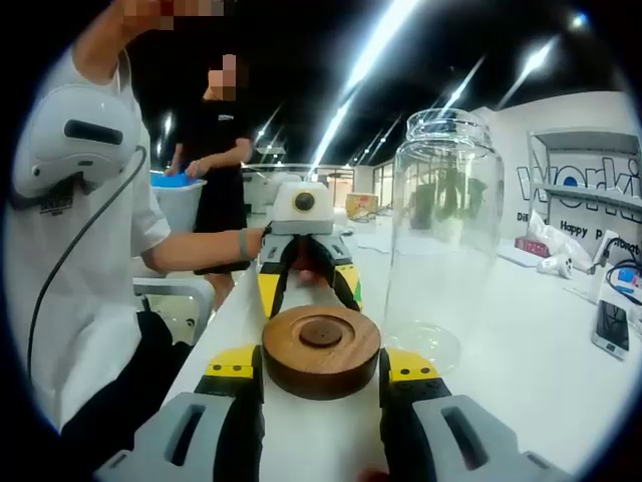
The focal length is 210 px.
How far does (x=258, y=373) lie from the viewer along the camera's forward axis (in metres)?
0.08

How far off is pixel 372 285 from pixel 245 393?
0.767ft

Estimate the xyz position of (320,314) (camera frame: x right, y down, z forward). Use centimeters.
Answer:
(-0.5, 4.4, 13.1)

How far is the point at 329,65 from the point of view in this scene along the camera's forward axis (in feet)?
7.19

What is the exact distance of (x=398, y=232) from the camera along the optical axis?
126 mm

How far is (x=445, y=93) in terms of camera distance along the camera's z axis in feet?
7.98

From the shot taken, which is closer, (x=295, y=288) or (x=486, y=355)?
(x=486, y=355)

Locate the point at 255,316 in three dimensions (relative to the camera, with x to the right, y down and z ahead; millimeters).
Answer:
(-69, 67, 186)

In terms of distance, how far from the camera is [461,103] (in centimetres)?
248.5

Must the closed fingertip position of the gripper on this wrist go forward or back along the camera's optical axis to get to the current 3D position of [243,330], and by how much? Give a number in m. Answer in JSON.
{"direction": "forward", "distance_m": 0.033}

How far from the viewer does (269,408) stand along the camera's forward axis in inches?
3.43

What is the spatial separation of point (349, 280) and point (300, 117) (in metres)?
4.59

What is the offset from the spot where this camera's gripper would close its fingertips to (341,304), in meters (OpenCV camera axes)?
(0.003, 0.007, 0.092)

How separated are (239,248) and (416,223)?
0.979ft

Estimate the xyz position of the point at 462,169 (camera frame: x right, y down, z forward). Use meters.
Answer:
(0.070, -0.040, 0.090)

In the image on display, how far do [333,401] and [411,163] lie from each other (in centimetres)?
14.2

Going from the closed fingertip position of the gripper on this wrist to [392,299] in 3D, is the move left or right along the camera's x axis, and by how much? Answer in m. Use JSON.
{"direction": "right", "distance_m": 0.033}

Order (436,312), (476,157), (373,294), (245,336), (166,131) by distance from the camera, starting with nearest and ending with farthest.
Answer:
(476,157) → (436,312) → (245,336) → (373,294) → (166,131)

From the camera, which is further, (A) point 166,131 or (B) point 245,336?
(A) point 166,131

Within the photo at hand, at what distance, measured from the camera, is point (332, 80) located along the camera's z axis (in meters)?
2.58

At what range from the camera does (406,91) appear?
2687 mm

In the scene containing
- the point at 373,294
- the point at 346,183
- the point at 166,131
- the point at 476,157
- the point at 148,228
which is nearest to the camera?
the point at 476,157

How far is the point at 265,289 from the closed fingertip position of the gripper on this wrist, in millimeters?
79

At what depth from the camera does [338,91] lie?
9.490ft

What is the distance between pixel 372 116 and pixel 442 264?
459.7cm

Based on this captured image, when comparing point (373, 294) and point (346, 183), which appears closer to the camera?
point (373, 294)

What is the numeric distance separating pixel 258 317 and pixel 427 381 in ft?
0.52
